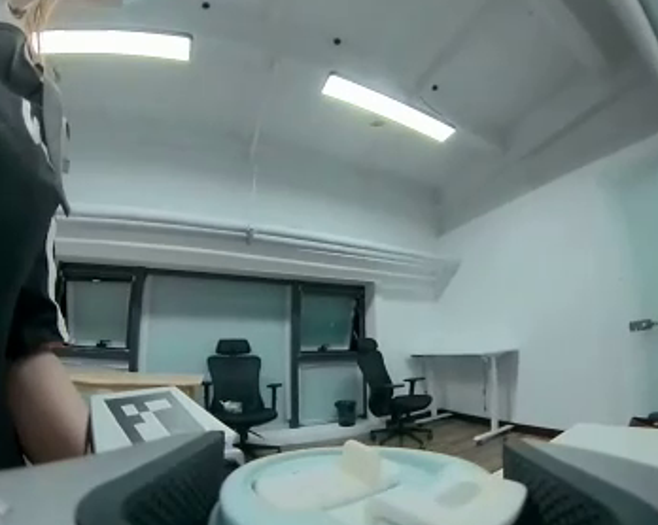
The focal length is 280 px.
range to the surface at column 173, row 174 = 2.9 metres.
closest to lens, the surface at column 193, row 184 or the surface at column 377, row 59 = The surface at column 377, row 59.
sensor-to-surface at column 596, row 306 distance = 1.8 metres.
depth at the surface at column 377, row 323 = 3.4 metres.
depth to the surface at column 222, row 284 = 3.1 metres.
